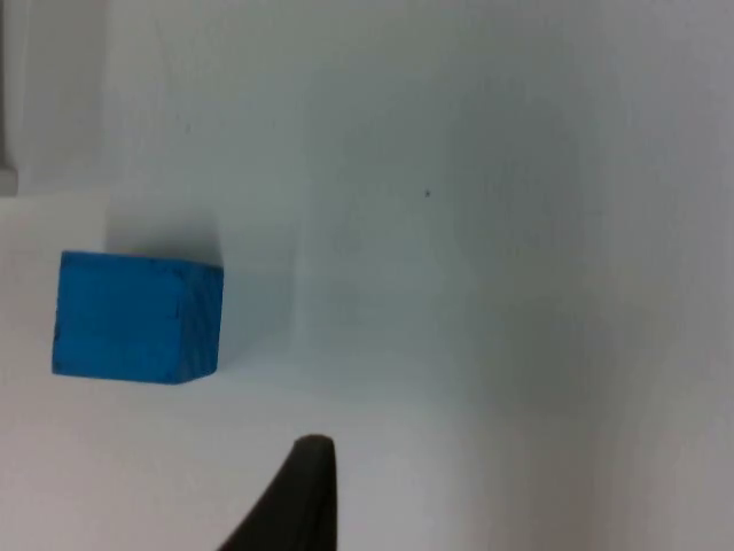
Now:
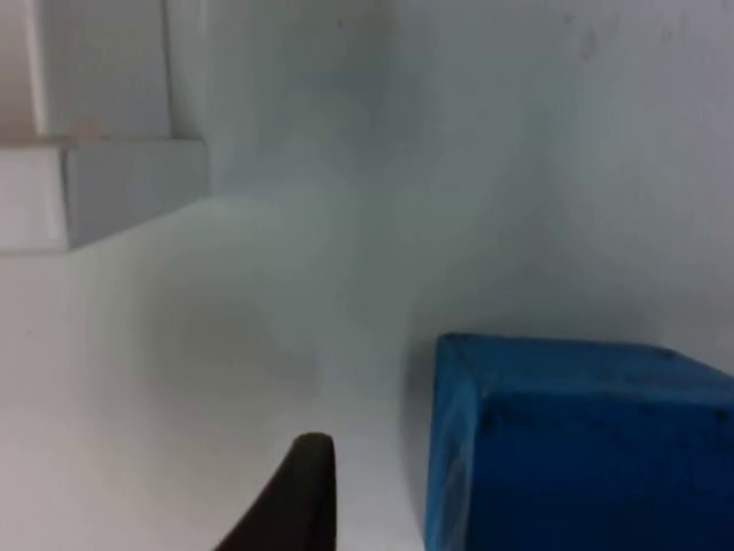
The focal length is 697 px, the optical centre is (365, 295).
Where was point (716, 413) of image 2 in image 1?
[152, 262]
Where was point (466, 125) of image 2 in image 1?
[132, 160]
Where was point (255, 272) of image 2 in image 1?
[32, 229]
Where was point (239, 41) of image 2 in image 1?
[31, 124]
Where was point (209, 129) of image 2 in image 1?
[16, 163]
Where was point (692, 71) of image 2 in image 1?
[236, 135]
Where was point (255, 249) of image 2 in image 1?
[33, 218]
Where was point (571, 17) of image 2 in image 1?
[180, 111]
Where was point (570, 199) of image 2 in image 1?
[180, 195]
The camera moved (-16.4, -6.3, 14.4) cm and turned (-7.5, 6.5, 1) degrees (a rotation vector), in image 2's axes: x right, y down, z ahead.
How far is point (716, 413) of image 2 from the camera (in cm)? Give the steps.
Match in image 1: (152, 262)
Lens distortion: small
Corrected for the turn = (152, 262) rotated by (7.5, -6.5, -1) degrees = (57, 171)
Parallax in x = 57 − 716 = -659 px
Pixels from centre = 57 − 365 = -308 px
Depth = (focal length × move right − pixels from centre × move ahead) / parallax = (697 × (-16.4) − (-308) × 14.4) / (-659) = (-11430.8 − (-4435.2)) / (-659) = -6995.6 / (-659) = 10.6 cm
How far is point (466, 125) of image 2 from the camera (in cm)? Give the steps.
Match in image 1: (132, 160)
Lens distortion: small
Corrected for the turn = (132, 160) rotated by (7.5, -6.5, -1) degrees = (26, 58)
Parallax in x = 26 − 466 = -440 px
Pixels from centre = 26 − 365 = -339 px
Depth = (focal length × move right − pixels from centre × move ahead) / parallax = (697 × (-16.4) − (-339) × 14.4) / (-440) = (-11430.8 − (-4881.6)) / (-440) = -6549.2 / (-440) = 14.9 cm
